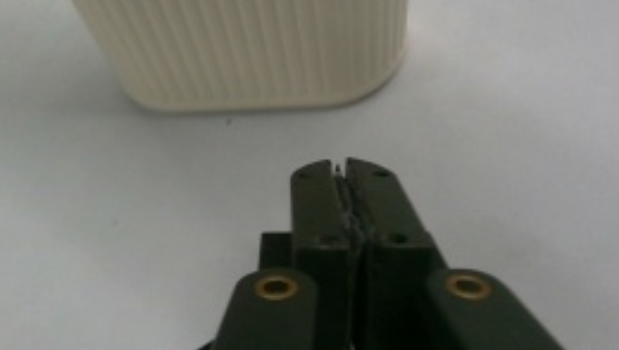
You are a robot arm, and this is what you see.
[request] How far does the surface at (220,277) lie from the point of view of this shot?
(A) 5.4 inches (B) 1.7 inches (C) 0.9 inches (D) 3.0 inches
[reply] A
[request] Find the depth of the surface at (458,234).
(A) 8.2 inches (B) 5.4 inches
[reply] B
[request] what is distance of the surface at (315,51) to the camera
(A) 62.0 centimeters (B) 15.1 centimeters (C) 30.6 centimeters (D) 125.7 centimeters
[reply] B
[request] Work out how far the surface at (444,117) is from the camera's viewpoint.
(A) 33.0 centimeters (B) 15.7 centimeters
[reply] B
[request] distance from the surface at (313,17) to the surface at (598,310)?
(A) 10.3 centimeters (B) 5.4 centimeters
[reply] A
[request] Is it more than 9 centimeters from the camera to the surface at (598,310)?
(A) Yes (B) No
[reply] A
